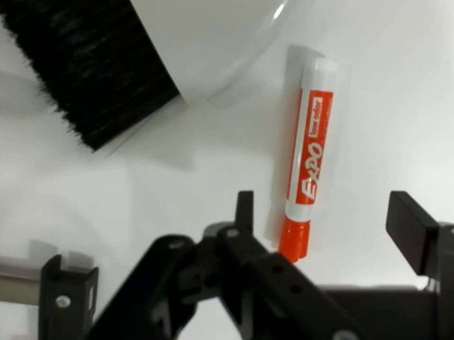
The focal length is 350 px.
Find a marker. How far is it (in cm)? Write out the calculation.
Position in the image: (320, 71)
Edge pixels: (292, 157), (321, 161)
Size in the image = √((321 − 292)² + (161 − 157)²) = 29 px
True size ≈ 1.7 cm
Depth = focal length × true size ÷ size in the image = 350 × 1.7 ÷ 29 = 20.5 cm
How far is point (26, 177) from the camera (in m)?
0.20
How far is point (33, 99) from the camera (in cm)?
19.1
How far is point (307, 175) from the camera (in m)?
0.20
